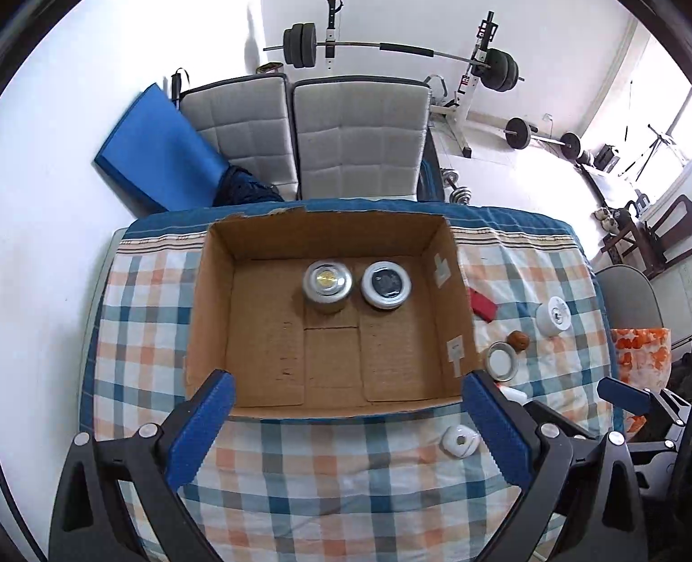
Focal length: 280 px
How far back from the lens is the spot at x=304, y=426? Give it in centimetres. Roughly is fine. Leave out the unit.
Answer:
33
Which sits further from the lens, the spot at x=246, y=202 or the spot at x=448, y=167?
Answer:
spot at x=448, y=167
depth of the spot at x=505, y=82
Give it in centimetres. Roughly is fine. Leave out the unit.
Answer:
120
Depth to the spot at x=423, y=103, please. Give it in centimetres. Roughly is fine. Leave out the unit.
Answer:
63
